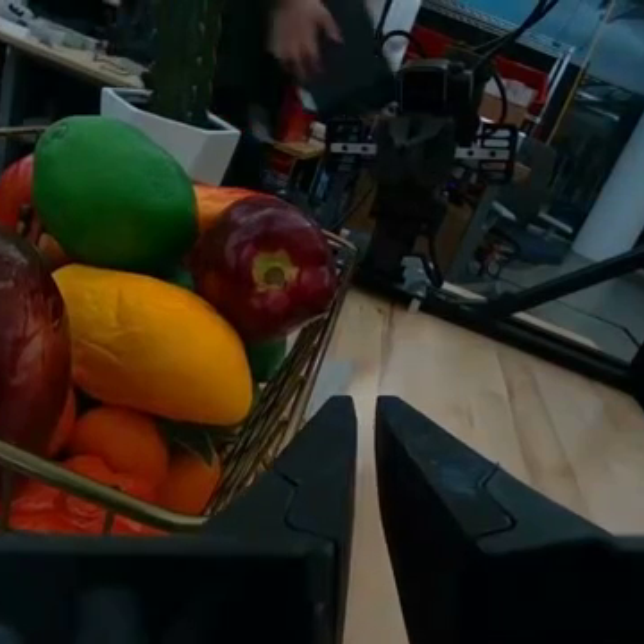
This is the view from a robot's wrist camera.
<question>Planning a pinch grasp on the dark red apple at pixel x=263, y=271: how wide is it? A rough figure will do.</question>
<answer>Approximately 6 centimeters</answer>
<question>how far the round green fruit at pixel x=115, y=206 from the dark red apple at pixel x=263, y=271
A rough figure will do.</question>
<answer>Approximately 7 centimeters</answer>
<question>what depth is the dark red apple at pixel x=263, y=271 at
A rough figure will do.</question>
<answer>Approximately 24 centimeters</answer>
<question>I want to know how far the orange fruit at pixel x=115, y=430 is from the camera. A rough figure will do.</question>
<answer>Approximately 23 centimeters</answer>
